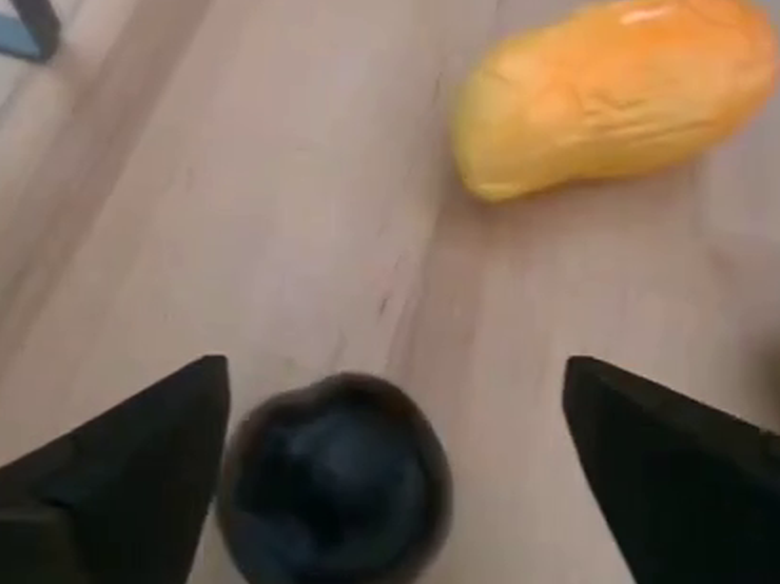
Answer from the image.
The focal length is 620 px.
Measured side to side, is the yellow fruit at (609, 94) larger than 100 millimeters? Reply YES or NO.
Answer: NO
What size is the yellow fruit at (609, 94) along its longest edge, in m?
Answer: Best guess, 0.110 meters.
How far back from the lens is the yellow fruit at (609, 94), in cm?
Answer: I'd estimate 18.6 centimeters.
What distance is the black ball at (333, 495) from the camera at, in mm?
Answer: I'd say 133 millimeters.
